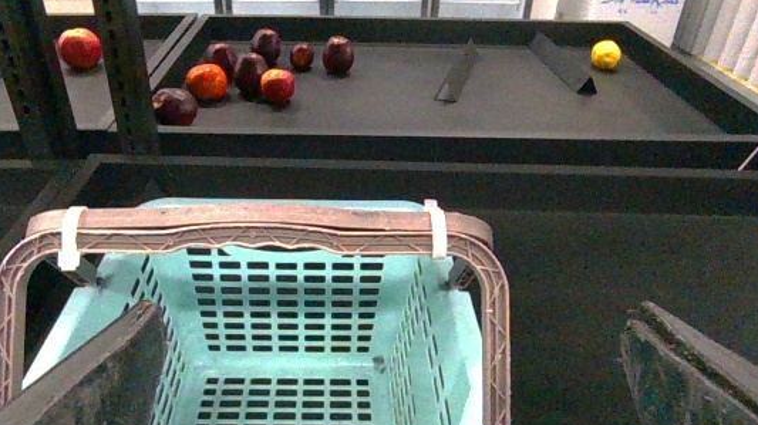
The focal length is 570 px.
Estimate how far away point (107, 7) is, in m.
0.767
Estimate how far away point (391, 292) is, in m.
0.546
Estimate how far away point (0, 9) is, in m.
0.770
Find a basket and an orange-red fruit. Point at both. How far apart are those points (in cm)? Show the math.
Basket: pixel (319, 408), depth ≈ 56.0 cm
Orange-red fruit: pixel (278, 81), depth ≈ 123.6 cm
Difference in the image plane ≈ 47.6 cm
Depth difference = 123.6 − 56.0 = 67.6 cm
Total distance = √(difference in the image plane² + depth difference²) = √(47.6² + 67.6²) = 82.7 cm
